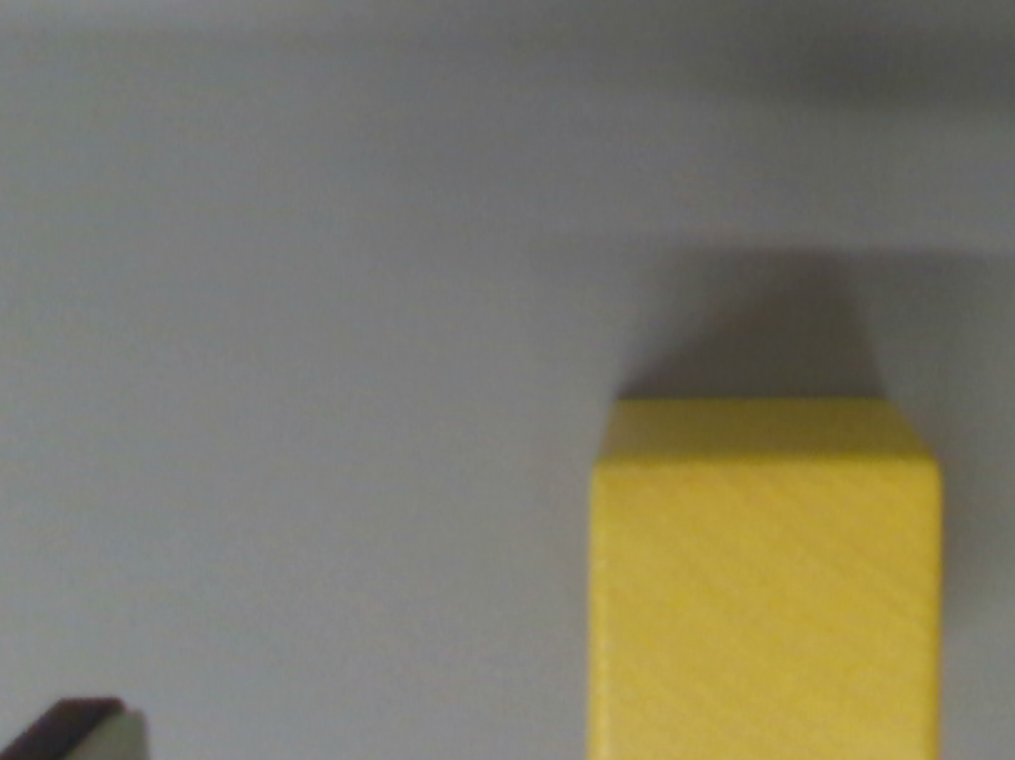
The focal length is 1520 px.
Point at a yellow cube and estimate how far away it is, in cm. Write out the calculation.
Position in the image: (768, 531)
Edge pixels: (591, 583), (938, 583)
Apparent size = 938 − 591 = 347 px
Physical size ≈ 4.3 cm
Depth = focal length × physical size ÷ apparent size = 1520 × 4.3 ÷ 347 = 18.8 cm
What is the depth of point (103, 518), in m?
0.233
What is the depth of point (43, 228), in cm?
23.1
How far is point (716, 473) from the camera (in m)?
0.189
